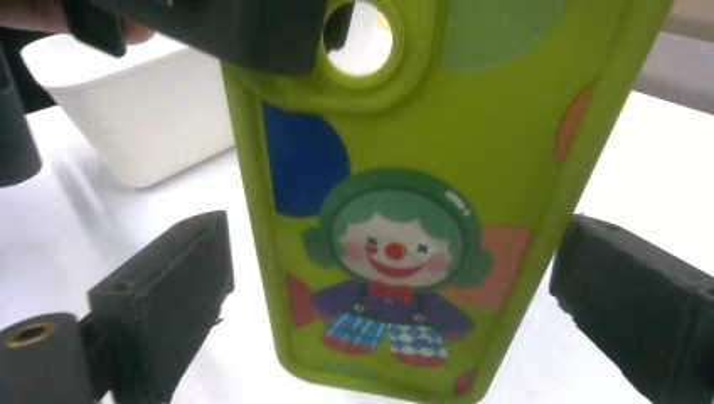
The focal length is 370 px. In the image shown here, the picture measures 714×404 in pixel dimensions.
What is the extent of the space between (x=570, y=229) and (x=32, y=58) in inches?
13.23

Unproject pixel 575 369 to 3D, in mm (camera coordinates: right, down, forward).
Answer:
(109, 84, 181)

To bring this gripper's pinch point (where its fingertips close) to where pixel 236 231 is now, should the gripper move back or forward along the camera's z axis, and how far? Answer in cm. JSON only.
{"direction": "forward", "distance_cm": 14.2}

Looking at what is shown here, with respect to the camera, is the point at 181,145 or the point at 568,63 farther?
the point at 181,145

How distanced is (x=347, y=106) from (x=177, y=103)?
0.232 m

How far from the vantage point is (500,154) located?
7.7 centimetres

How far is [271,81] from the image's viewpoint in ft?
0.243

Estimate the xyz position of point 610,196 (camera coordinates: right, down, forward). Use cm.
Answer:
(18.3, -0.4, 26.2)

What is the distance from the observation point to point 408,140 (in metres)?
0.079

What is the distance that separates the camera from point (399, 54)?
0.068m

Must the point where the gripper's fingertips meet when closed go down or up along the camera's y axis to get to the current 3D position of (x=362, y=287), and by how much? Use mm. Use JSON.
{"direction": "down", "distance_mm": 18}

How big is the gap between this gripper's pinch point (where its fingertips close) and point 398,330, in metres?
0.034

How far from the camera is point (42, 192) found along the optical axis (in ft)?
0.954

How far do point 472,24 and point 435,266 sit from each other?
58mm

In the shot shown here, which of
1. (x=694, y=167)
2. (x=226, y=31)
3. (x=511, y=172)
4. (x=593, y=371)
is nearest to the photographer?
(x=226, y=31)

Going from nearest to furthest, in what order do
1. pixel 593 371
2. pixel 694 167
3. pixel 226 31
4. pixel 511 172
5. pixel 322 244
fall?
pixel 226 31, pixel 511 172, pixel 322 244, pixel 593 371, pixel 694 167

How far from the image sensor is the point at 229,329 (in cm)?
20.5

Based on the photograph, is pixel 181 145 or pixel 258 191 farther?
pixel 181 145

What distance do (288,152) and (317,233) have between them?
0.024 meters

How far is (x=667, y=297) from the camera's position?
62 millimetres

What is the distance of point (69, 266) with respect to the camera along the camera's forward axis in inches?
9.38

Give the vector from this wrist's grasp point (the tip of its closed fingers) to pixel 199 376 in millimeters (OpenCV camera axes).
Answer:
(-90, 83, 75)

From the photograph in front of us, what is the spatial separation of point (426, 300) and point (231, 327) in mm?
142

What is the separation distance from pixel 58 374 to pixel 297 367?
94mm

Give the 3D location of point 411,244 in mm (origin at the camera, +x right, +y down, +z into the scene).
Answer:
(14, 11, 94)

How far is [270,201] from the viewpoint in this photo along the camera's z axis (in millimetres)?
94

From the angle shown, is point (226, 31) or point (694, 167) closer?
point (226, 31)
